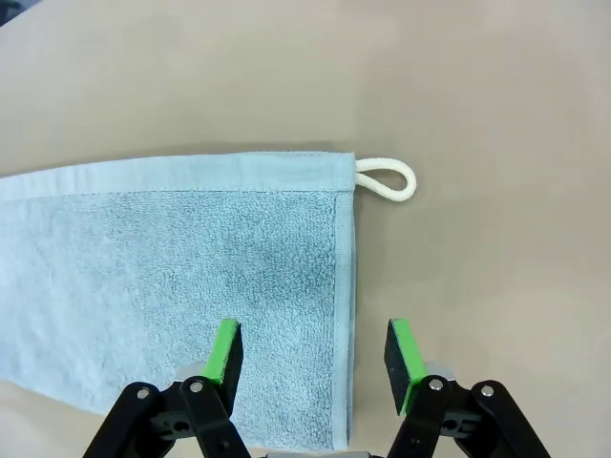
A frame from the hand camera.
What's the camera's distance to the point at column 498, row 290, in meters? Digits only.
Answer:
0.166
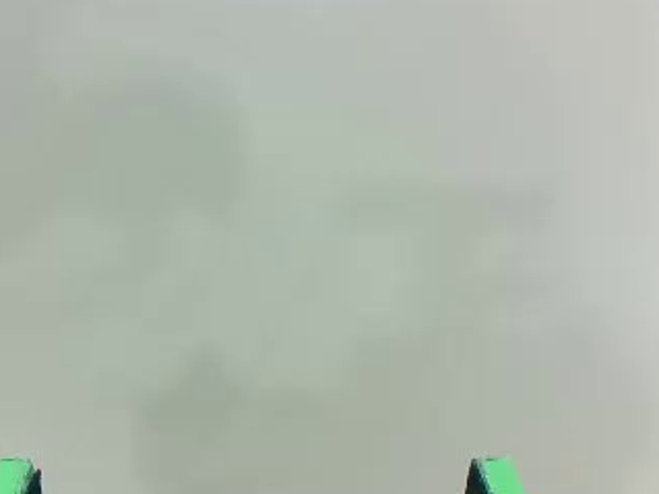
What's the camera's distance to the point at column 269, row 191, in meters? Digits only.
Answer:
0.275
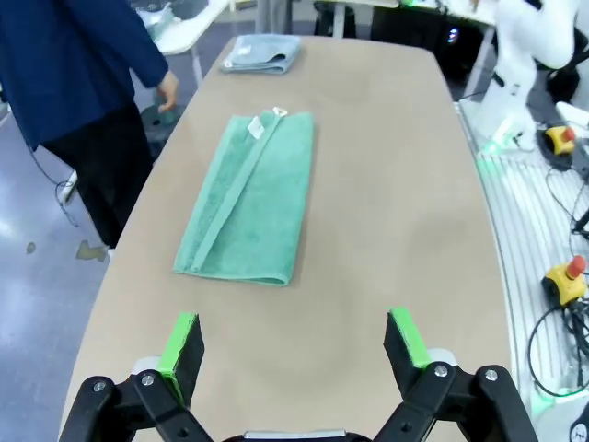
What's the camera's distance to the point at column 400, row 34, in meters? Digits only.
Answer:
1.648
